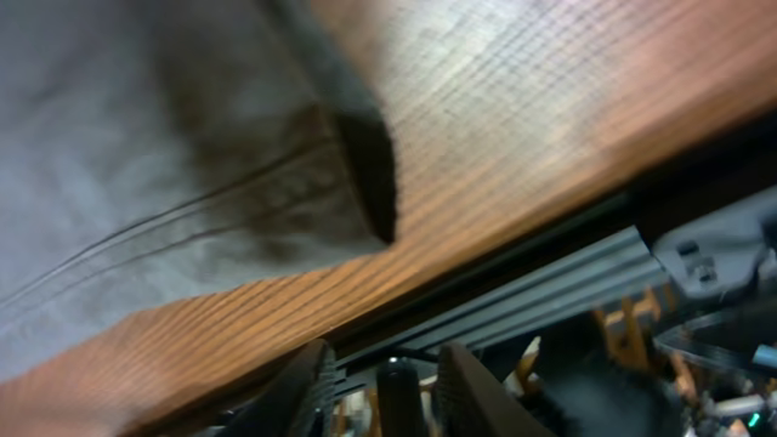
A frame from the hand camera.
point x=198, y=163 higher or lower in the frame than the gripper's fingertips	higher
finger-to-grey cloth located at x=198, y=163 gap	7.5cm
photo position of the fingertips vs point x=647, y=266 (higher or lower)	lower
